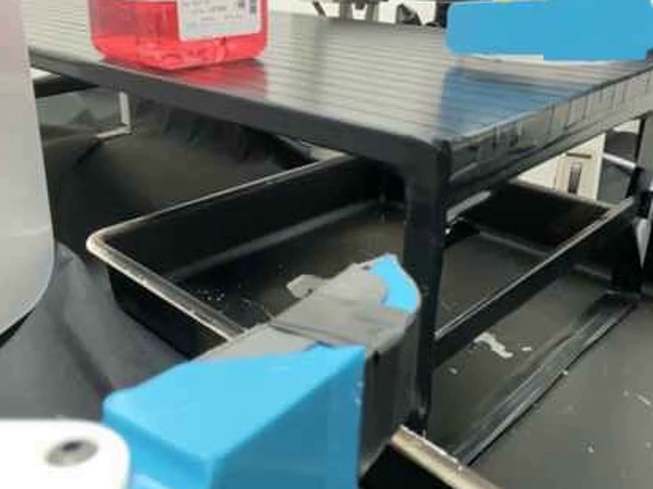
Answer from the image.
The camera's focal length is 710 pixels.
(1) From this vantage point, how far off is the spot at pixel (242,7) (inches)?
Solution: Maybe 14 inches.
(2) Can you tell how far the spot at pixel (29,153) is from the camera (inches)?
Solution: Estimated at 15 inches.
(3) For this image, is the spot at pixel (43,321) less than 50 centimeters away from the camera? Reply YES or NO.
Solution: YES
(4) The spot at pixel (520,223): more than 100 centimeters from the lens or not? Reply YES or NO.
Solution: NO
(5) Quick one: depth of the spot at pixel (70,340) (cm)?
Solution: Approximately 37 centimeters.
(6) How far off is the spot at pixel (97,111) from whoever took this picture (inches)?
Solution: The spot at pixel (97,111) sits about 33 inches away.
